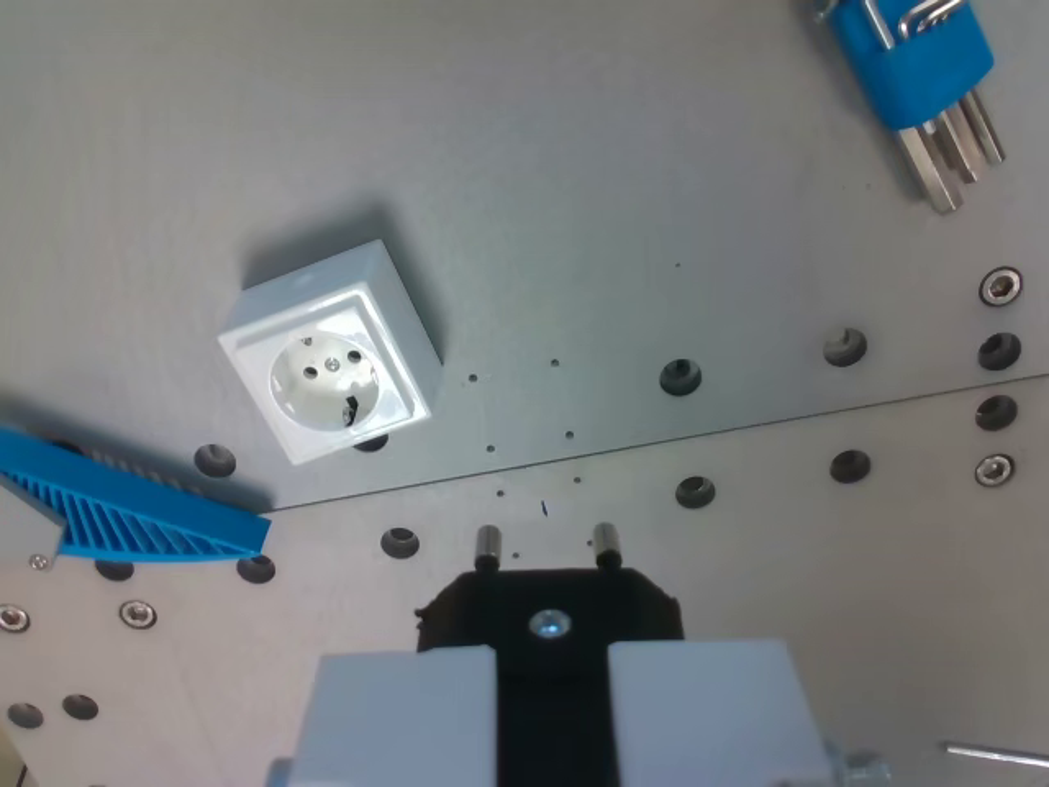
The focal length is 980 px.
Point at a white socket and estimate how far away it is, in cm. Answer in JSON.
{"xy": [325, 343], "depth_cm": 38.1}
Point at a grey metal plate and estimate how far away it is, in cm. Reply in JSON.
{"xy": [902, 582], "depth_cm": 48.9}
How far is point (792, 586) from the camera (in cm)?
48.8
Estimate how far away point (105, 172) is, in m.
0.39
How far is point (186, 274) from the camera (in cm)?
40.5
